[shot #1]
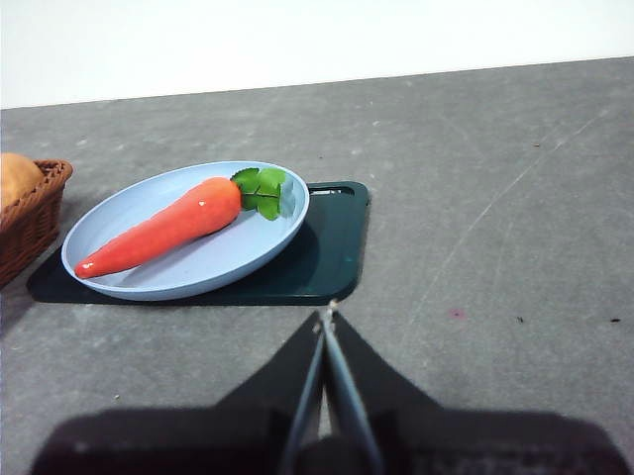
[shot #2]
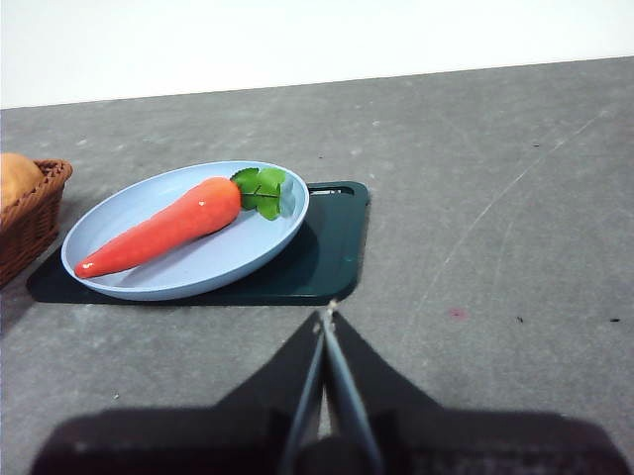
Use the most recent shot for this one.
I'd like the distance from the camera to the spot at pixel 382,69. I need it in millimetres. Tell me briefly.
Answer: About 714 mm from the camera.
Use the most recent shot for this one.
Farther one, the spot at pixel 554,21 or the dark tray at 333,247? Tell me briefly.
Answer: the spot at pixel 554,21
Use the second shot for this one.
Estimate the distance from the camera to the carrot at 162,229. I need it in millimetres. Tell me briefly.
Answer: It's roughly 337 mm from the lens.
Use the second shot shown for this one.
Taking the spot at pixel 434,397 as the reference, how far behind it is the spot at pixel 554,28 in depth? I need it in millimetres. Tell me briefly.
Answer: Depth difference is 408 mm.
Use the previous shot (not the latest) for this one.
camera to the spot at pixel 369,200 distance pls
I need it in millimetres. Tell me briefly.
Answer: 413 mm.
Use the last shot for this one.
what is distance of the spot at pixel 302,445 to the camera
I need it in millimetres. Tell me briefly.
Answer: Maybe 88 mm.
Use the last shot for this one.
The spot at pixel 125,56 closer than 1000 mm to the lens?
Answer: yes
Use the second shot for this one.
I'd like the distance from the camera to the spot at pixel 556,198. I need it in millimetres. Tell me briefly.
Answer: That's 374 mm.
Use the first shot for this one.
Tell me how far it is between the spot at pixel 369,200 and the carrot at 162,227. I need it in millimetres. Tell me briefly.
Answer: That's roughly 182 mm.
